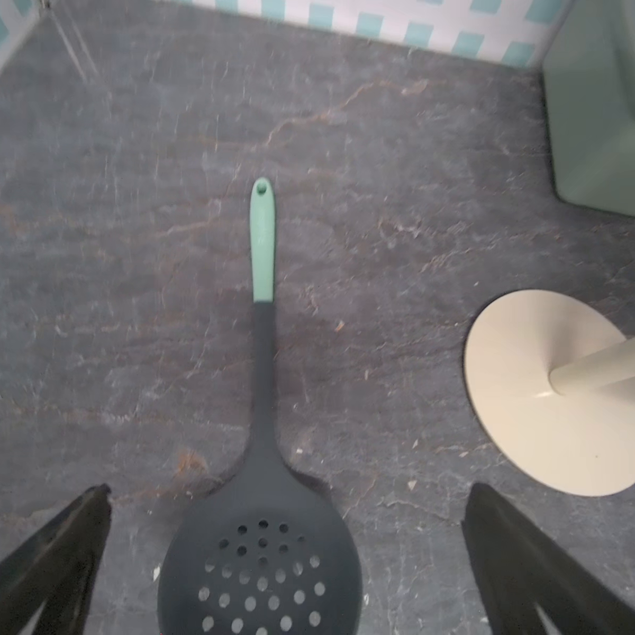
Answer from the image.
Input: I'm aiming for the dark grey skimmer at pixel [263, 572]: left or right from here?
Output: left
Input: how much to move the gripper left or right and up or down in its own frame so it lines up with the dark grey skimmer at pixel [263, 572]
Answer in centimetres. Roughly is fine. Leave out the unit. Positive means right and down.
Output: (-1, 13)
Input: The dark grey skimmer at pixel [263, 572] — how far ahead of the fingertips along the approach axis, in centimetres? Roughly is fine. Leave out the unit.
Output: 6
